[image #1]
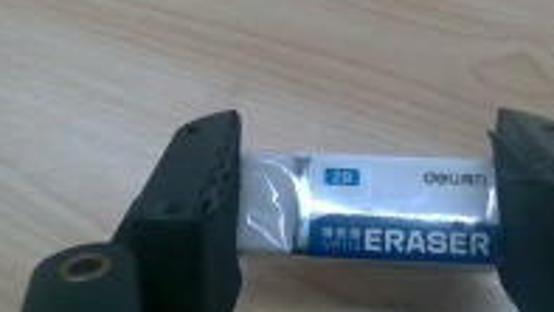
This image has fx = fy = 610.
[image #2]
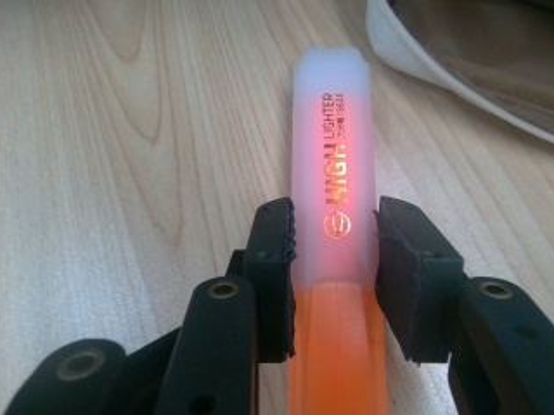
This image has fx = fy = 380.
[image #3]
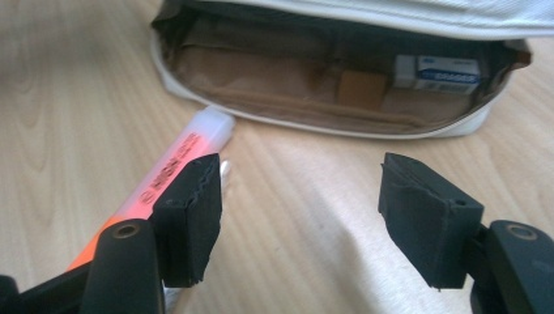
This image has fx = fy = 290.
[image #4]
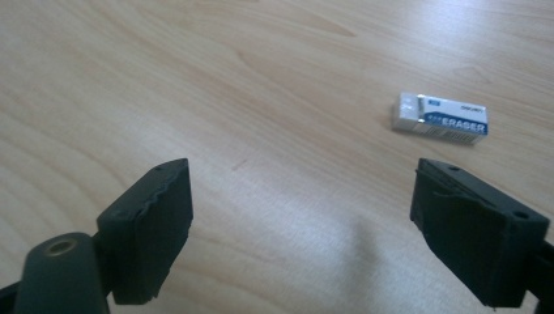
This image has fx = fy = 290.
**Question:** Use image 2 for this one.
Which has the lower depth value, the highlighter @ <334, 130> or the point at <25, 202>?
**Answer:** Should be the highlighter @ <334, 130>.

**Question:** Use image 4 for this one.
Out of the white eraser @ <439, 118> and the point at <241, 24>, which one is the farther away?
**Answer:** The point at <241, 24>.

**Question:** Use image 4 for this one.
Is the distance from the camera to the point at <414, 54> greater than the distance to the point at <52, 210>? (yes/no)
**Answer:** Yes

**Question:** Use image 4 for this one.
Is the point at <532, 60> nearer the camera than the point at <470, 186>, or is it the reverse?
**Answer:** The point at <470, 186> is in front.

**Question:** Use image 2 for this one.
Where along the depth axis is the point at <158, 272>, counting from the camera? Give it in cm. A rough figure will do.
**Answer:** It's about 12cm away.

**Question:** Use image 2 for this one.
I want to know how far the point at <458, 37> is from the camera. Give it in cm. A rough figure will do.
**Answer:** Its depth is about 13cm.

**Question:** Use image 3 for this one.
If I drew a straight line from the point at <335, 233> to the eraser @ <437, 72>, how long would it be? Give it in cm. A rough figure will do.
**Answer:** Best guess: 10cm.

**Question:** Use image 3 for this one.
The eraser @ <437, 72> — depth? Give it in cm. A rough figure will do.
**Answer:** It's about 16cm away.

